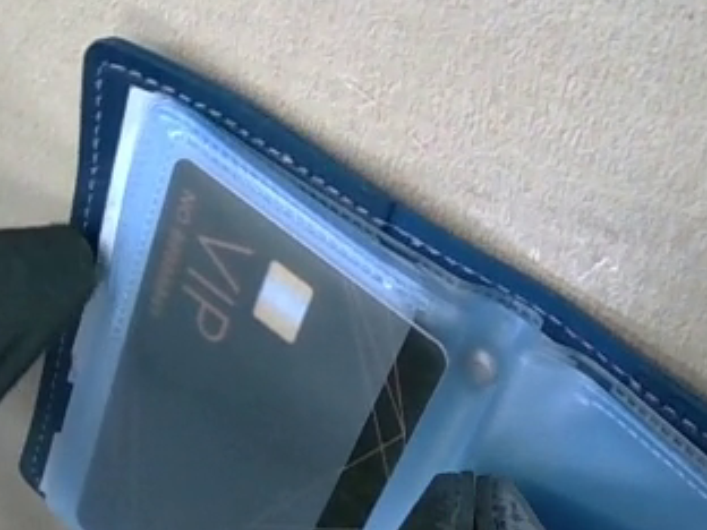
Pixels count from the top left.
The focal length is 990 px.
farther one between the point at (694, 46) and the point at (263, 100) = the point at (263, 100)
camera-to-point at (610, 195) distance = 134 millimeters
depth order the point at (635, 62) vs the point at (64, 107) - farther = the point at (64, 107)
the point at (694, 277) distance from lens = 130 millimeters
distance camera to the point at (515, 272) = 144 millimeters
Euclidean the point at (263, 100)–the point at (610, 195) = 59 millimeters
